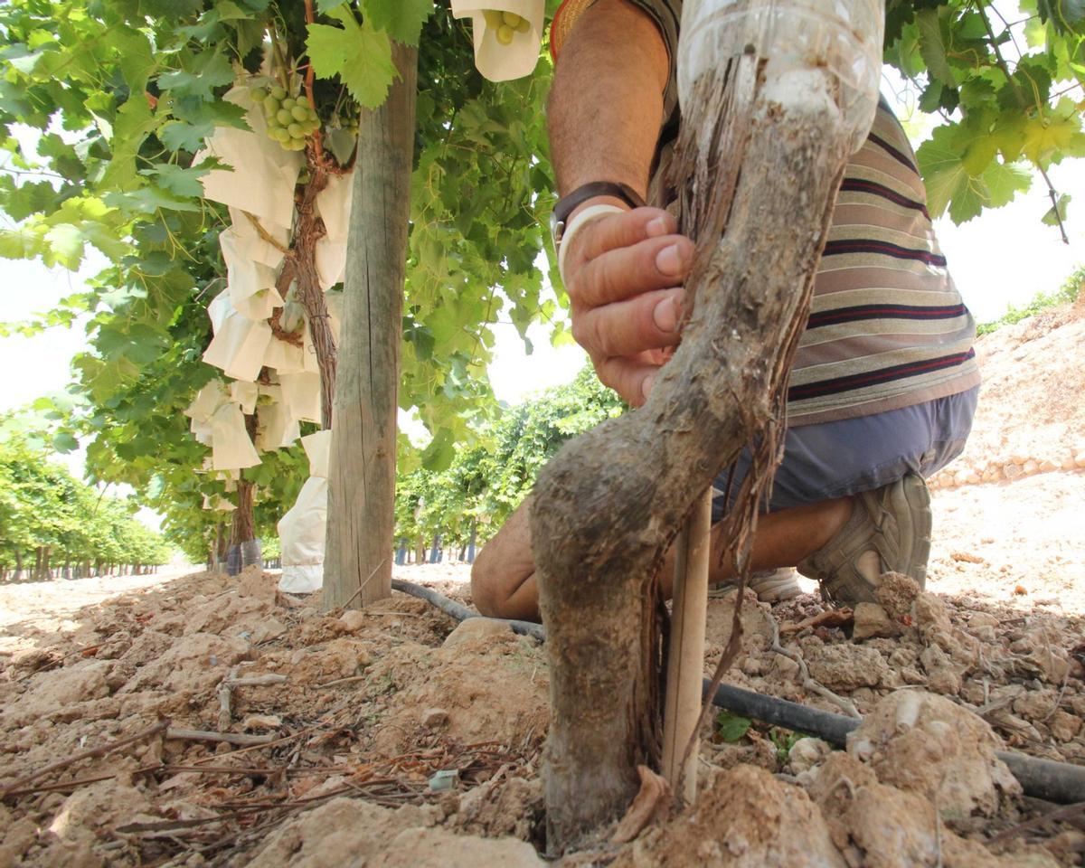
Query: What depth would a depth sensor at the camera report for the black drip irrigation hose near 463,608? In inches, please. Leave out the unit.
Result: 29.9
Query: What depth would a depth sensor at the camera report for the white wristband near 579,224? In inches, please. Leave out the unit.
Result: 16.3
Query: What depth would a depth sensor at the camera report for the athletic sneaker near 875,542? In inches, please. Leave out the unit.
Result: 25.5
Query: What depth would a depth sensor at the camera report for the wooden stake near 687,652? In inches, please. Leave out the unit.
Result: 12.4
Query: What depth would a depth sensor at the camera report for the surface at 832,477? In inches, please. Leave out the unit.
Result: 24.6
Query: What depth would a depth sensor at the camera report for the bunch of green grapes near 287,117? In inches, please. Leave out the unit.
Result: 35.2
Query: Estimate the real-world distance between the wooden stake near 687,652 and the athletic sneaker near 875,542. In inches, please. Leave out the unit.
Result: 15.8
